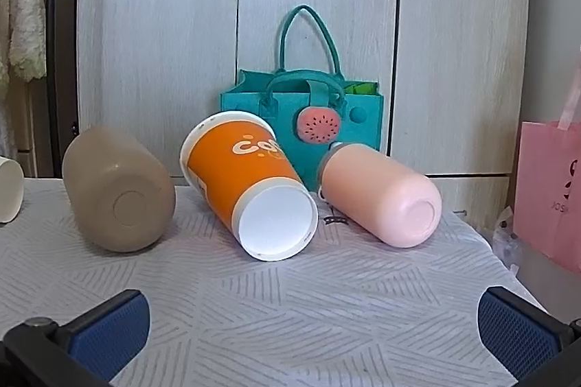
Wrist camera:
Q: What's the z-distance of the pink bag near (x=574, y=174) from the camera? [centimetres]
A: It's 88.4 centimetres away.
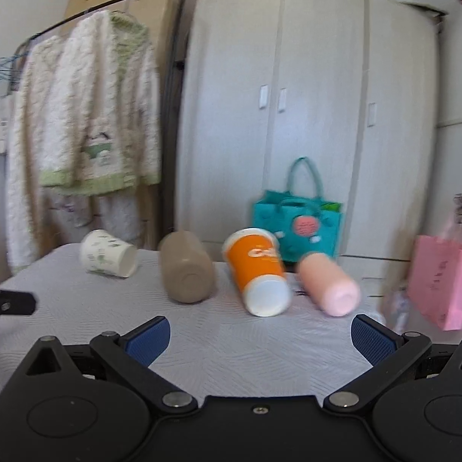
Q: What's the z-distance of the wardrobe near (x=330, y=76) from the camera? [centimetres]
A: It's 91.3 centimetres away.
